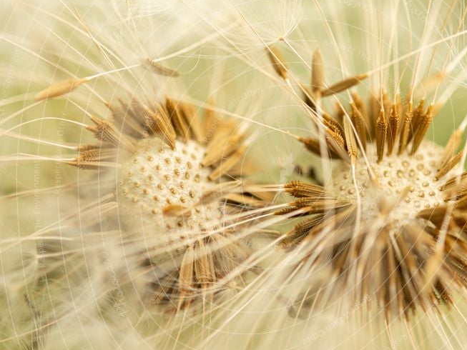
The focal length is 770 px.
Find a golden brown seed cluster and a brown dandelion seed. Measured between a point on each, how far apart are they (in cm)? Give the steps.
Golden brown seed cluster: pixel (393, 207), depth ~ 4.7 cm
Brown dandelion seed: pixel (60, 88), depth ~ 5.4 cm
Gap in the image plane ~ 2.4 cm
Depth gap = 5.4 - 4.7 = 0.7 cm
Straight-line distance = sqrt(gap in the image plane**2 + depth gap**2) = sqrt(2.4**2 + 0.7**2) = 2.5 cm
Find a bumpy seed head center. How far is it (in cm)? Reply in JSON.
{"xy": [393, 183], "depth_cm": 4.8}
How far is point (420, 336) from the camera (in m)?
0.053
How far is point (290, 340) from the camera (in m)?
0.054
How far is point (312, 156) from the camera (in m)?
0.050
